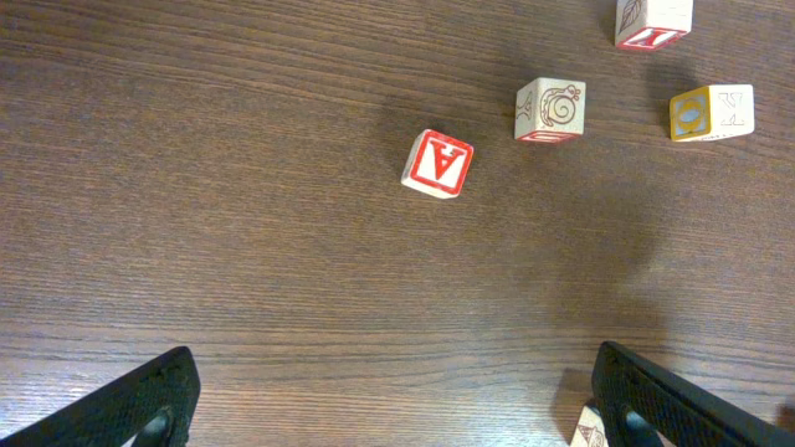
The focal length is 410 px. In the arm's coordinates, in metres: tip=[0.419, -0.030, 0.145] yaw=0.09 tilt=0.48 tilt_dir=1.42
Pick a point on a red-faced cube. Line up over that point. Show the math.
Red-faced cube: at (440, 159)
Going straight down, the gripper lands at: (363, 281)
Offset right in the image ~ 0.040 m
Offset up in the image ~ 0.072 m
Image right, in the arm's axes = (cos(yaw), sin(yaw)) = (cos(0.09), sin(0.09)) = (0.996, 0.090)
Image up, in the arm's axes = (-sin(yaw), cos(yaw)) = (-0.090, 0.996)
Move = offset right * image right + offset up * image up = 0.040 * (0.996, 0.090) + 0.072 * (-0.090, 0.996) = (0.033, 0.075) m
Goal = tip + move = (0.419, -0.030) + (0.033, 0.075) = (0.452, 0.045) m
Distance to move = sqrt(0.033**2 + 0.075**2) = 0.082 m
Lined up before moving (within 0.02 m)? 0.082 >= 0.02, so no
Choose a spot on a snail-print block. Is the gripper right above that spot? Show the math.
Snail-print block: at (550, 99)
Going straight down, the gripper lands at: (363, 281)
Offset right in the image ~ 0.105 m
Offset up in the image ~ 0.108 m
Image right, in the arm's axes = (cos(yaw), sin(yaw)) = (cos(0.09), sin(0.09)) = (0.996, 0.090)
Image up, in the arm's axes = (-sin(yaw), cos(yaw)) = (-0.090, 0.996)
Move = offset right * image right + offset up * image up = 0.105 * (0.996, 0.090) + 0.108 * (-0.090, 0.996) = (0.095, 0.117) m
Goal = tip + move = (0.419, -0.030) + (0.095, 0.117) = (0.514, 0.087) m
Distance to move = sqrt(0.095**2 + 0.117**2) = 0.151 m
Lined up (within 0.02 m)? 0.151 >= 0.02, so no
